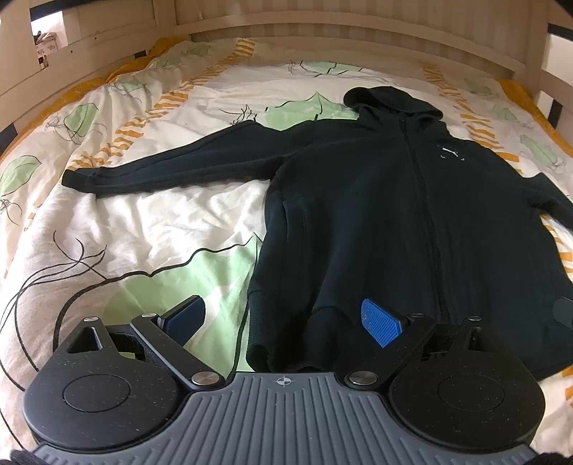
Find the duvet and give the pixel. If it isn't there, say "N/A".
Answer: column 143, row 222
Which lies at a shorter distance from the camera: the hoodie at pixel column 394, row 222 or the point at column 184, row 392? If it isn't there, say "N/A".
Answer: The point at column 184, row 392
What's the depth of the point at column 96, row 71 in this frame?
Answer: Roughly 26.4 in
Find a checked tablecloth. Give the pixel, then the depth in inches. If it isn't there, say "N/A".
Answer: N/A
Who's closer to the camera, the point at column 210, row 139 or the point at column 375, row 214?
Answer: The point at column 375, row 214
